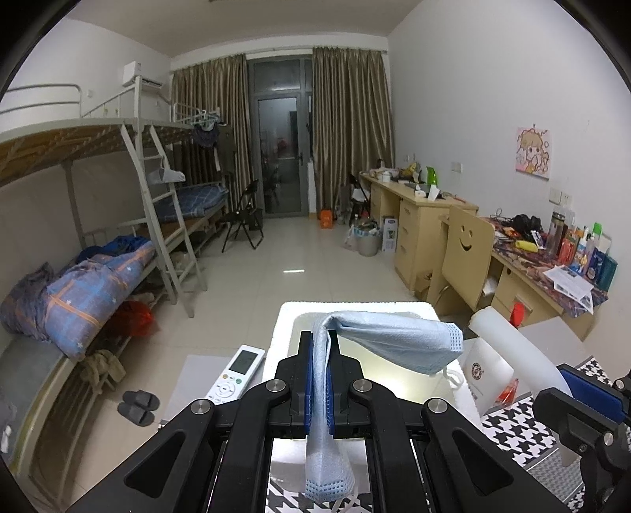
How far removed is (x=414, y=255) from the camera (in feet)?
5.692

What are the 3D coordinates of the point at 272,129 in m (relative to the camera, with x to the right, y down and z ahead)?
(-0.680, -2.193, 3.154)

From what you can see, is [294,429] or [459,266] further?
[459,266]

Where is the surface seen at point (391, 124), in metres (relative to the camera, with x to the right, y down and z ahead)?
(1.097, -2.229, 3.005)

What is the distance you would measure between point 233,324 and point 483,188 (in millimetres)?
2123

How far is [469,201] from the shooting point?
1670 mm

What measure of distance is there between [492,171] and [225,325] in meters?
2.226

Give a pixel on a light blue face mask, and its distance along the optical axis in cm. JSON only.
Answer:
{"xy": [398, 339], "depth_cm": 11.0}

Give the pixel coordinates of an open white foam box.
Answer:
(355, 307)

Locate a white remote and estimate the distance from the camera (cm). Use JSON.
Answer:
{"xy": [236, 374], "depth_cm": 34.8}

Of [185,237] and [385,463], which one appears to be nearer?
[385,463]

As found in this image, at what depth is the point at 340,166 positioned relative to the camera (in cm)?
328.0

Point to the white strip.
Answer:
[508, 339]

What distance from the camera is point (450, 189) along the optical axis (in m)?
1.942

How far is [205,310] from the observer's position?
173.3 cm

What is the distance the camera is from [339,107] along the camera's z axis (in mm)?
2873

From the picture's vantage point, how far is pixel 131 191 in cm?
215.9

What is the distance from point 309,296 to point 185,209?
191.8 cm

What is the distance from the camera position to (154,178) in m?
1.425

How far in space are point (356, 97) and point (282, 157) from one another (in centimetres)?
146.4

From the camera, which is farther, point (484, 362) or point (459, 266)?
point (459, 266)
